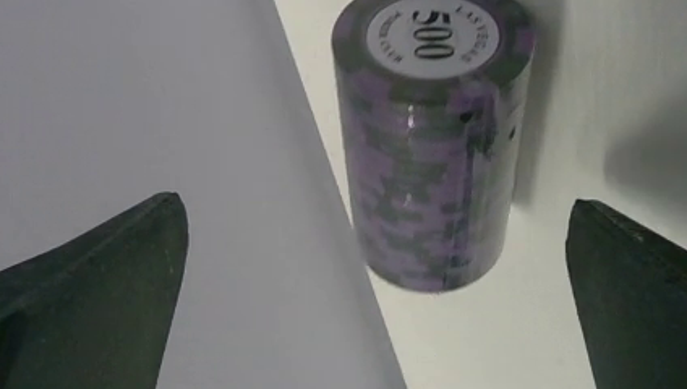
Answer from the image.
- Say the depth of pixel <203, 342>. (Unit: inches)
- 10.8 in.
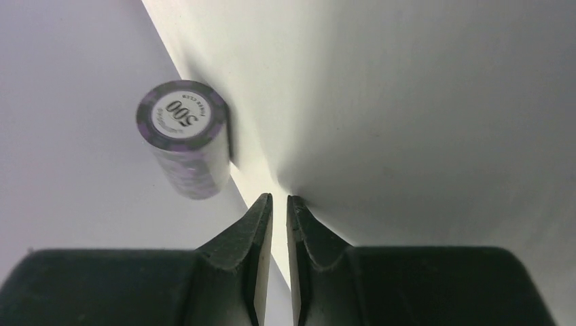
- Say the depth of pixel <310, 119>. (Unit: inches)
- 3.4 in.
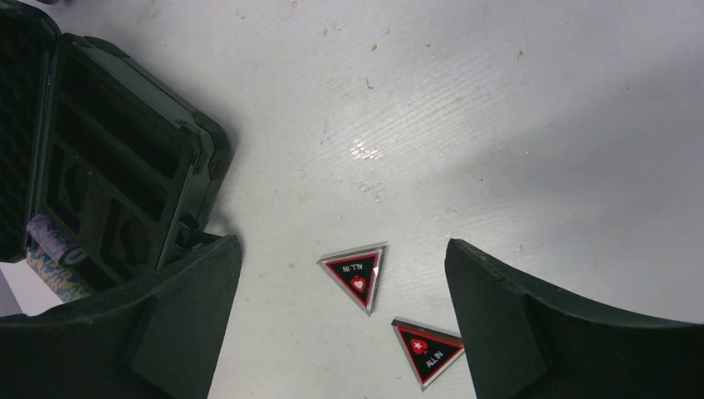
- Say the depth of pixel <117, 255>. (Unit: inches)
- 16.2 in.
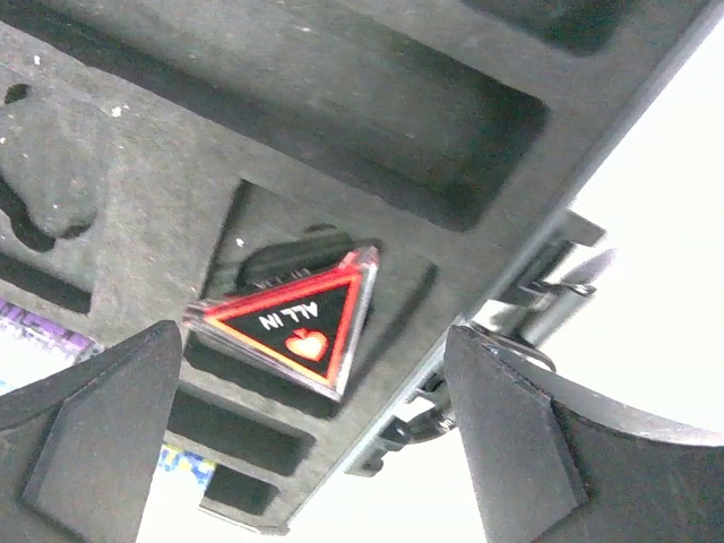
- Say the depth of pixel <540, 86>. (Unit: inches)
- 4.6 in.
